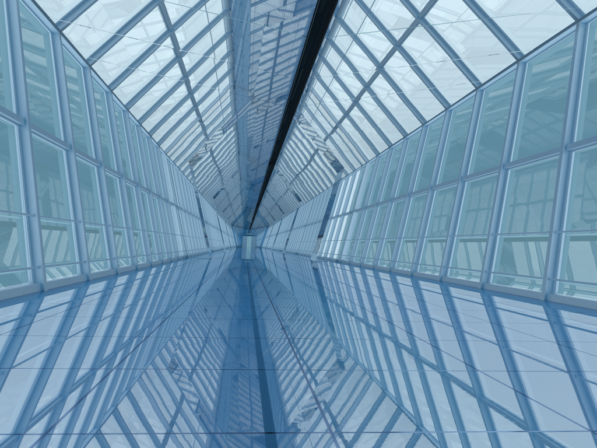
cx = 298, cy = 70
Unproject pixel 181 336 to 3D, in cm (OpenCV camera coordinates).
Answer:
(-84, 192, 356)

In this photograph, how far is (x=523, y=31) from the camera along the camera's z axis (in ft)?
28.3

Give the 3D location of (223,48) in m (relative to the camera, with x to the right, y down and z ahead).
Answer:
(-1.30, -0.37, 8.54)

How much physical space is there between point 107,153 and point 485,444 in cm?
2707

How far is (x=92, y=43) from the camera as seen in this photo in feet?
32.5

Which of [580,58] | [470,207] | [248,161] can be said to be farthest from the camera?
[470,207]

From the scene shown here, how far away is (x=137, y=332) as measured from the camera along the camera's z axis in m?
3.70

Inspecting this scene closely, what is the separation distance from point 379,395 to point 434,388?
1.07 ft

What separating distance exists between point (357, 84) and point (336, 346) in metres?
6.99

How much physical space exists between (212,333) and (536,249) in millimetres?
34844

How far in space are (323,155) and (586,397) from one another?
16.7 meters

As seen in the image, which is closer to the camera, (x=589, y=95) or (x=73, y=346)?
(x=73, y=346)

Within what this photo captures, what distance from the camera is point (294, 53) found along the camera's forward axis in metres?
8.02

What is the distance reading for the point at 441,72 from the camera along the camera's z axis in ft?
33.9

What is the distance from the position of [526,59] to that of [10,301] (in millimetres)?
9693

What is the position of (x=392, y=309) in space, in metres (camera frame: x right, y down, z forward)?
(1.05, 2.67, 5.50)

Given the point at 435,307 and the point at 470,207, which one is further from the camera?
the point at 470,207

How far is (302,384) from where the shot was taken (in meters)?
2.43

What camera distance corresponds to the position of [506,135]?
9.89 metres

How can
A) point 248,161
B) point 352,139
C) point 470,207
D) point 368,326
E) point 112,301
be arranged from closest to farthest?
point 368,326 < point 112,301 < point 352,139 < point 248,161 < point 470,207

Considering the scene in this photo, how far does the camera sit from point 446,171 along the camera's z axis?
32.4 meters

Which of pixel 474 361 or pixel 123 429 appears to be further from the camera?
pixel 474 361

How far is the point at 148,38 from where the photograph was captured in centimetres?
893
